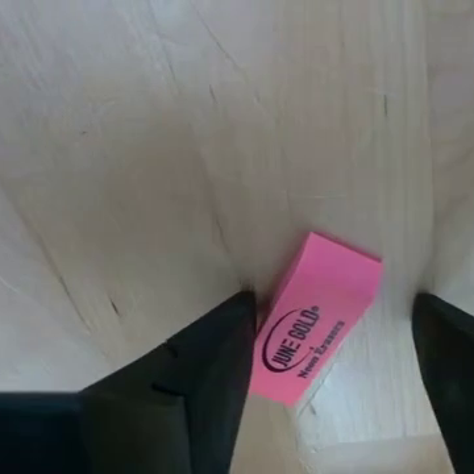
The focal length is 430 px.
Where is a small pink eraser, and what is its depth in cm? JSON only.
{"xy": [329, 283], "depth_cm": 9.7}
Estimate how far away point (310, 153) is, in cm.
8.8
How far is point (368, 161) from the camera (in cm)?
8.8
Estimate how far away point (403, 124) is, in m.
0.08
